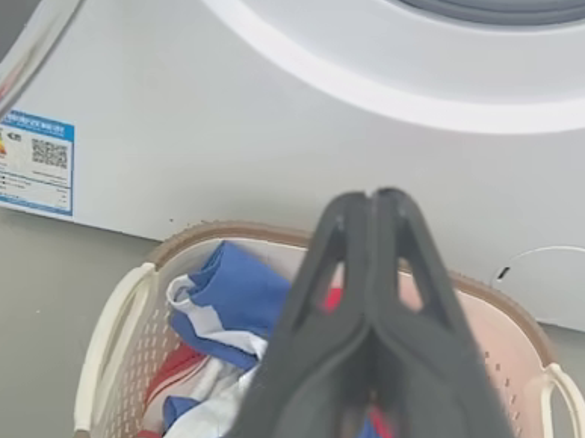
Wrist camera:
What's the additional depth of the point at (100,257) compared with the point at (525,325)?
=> 15 cm.
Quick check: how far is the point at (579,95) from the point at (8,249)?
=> 49 cm.
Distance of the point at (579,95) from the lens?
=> 51 cm.
